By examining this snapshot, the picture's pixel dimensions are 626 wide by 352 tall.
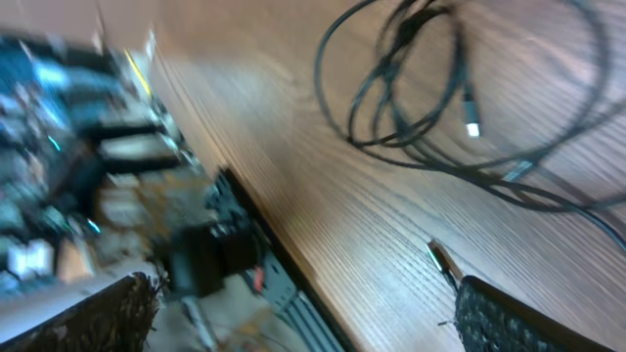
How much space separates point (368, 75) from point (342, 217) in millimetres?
169

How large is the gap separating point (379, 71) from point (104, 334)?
13.02 inches

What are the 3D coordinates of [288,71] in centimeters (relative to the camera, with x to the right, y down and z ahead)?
(-3.0, -14.0, 43.5)

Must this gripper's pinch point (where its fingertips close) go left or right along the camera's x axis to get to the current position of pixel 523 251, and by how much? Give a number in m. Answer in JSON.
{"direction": "right", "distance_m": 0.179}

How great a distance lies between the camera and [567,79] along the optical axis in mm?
234

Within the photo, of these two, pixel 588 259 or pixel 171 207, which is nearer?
pixel 588 259

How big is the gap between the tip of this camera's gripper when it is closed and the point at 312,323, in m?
0.36

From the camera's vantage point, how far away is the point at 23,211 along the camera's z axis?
137.2 centimetres

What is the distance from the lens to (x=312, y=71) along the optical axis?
40.4cm

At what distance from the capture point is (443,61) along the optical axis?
0.29 m

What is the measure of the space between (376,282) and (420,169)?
14.2 cm

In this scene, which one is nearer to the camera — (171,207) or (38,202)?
(38,202)

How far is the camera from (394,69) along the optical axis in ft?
1.08

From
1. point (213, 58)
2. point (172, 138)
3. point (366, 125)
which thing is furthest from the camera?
point (172, 138)

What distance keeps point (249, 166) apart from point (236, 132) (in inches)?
2.63

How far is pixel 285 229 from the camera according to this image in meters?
0.47

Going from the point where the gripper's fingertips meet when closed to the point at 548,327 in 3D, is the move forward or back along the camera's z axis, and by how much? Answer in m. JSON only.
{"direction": "back", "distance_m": 0.032}

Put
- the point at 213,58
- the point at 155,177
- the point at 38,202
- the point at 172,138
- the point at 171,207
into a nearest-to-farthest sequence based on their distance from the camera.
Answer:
the point at 213,58
the point at 38,202
the point at 155,177
the point at 171,207
the point at 172,138

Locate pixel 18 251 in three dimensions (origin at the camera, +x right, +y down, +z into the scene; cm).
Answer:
(-119.2, 31.7, 128.5)

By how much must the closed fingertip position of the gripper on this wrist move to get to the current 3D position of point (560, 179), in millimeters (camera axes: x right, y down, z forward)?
(194, -31, 148)

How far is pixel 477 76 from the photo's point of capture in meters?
0.28

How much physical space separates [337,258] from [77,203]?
156.6 centimetres

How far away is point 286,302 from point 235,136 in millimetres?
275

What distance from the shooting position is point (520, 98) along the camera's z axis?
256mm

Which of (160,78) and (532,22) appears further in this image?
(160,78)

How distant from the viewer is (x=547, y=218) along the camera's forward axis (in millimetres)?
250

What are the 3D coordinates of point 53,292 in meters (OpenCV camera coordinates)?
(-0.261, 0.121, 0.320)
